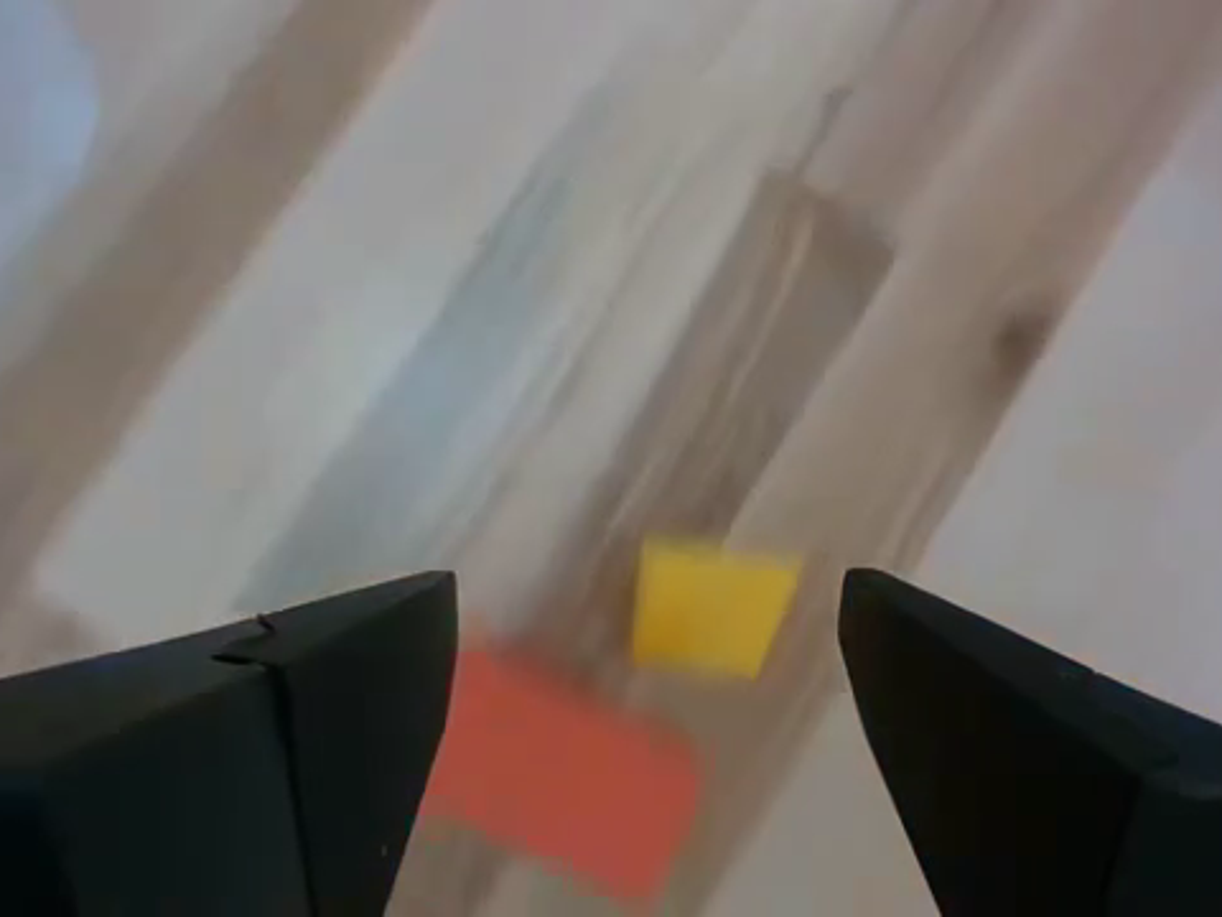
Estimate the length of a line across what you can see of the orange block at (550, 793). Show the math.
Physical size ≈ 3.7 cm
Opposite edges: (525, 848), (594, 700)
Size in the image = √((594 − 525)² + (848 − 700)²) = 163 px
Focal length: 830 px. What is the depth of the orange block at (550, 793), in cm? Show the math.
Distance = focal length × physical size ÷ size in the image = 830 × 3.7 ÷ 163 = 18.8 cm
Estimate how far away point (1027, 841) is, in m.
0.07
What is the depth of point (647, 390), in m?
0.22
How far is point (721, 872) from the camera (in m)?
0.21
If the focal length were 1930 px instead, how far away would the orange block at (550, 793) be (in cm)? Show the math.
Distance = focal length × physical size ÷ size in the image = 1930 × 3.7 ÷ 163 = 43.8 cm
